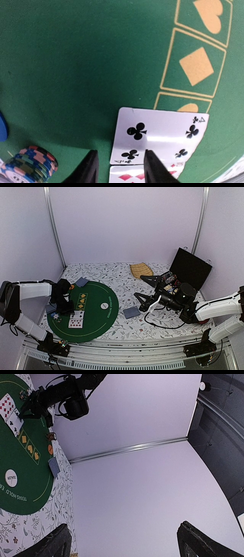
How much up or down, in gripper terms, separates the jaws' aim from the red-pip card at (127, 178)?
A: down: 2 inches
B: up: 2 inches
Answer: A
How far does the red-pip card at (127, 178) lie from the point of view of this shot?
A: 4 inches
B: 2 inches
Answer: A
